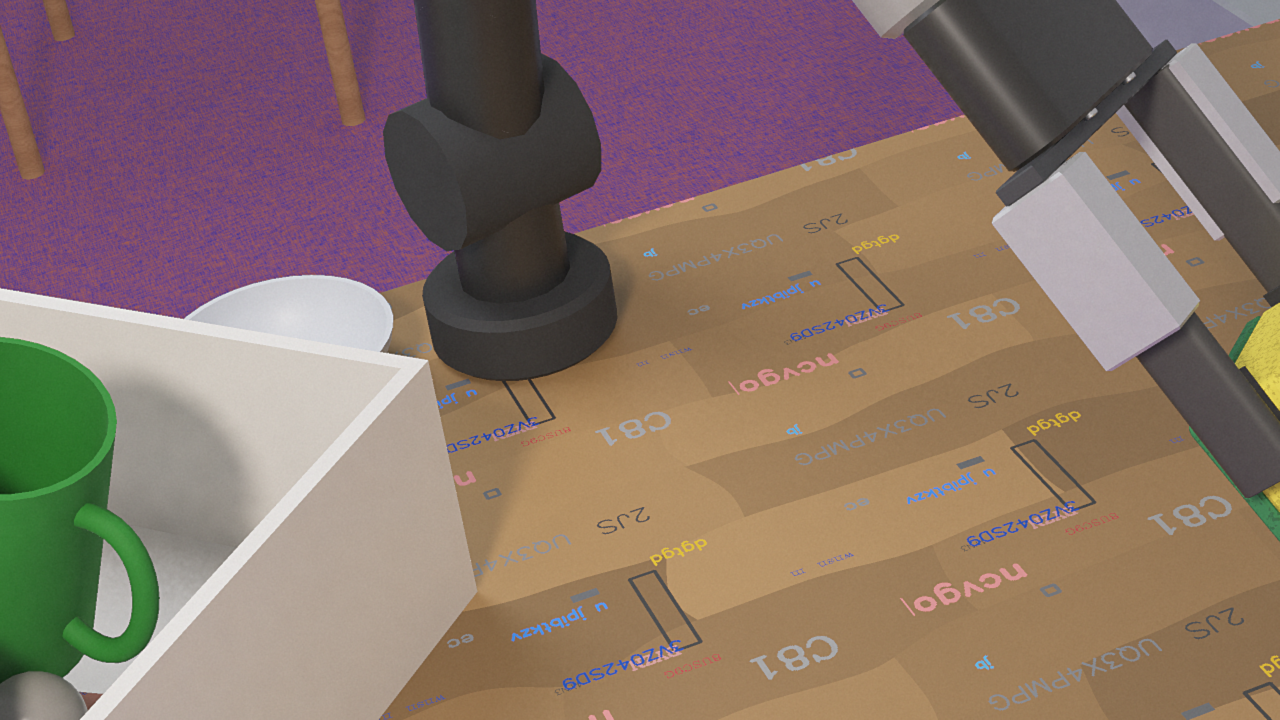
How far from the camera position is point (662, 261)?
3.945 feet

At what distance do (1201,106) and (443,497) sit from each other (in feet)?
1.21

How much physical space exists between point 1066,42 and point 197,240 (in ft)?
6.37

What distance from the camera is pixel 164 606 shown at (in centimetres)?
101.0

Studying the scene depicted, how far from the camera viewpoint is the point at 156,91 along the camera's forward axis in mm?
2863

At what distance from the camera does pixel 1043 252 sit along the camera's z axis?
26.26 inches

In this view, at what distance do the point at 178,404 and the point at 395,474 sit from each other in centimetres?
13.3

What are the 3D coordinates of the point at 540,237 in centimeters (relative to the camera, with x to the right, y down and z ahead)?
(-4.7, -5.8, 110.8)

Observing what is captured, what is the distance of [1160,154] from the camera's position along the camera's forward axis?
2.455 feet

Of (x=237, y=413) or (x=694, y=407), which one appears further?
(x=694, y=407)

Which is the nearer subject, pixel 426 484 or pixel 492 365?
pixel 426 484

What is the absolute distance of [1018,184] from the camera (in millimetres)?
663

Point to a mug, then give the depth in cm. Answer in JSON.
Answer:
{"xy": [60, 517], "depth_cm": 83.5}

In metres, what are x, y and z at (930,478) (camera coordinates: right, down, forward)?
(0.128, 0.052, 1.021)

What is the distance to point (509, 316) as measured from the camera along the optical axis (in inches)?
43.72

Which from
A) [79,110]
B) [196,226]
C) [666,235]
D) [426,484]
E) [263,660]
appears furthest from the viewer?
[79,110]

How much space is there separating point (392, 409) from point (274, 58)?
2060mm

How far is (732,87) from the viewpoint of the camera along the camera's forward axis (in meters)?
2.68
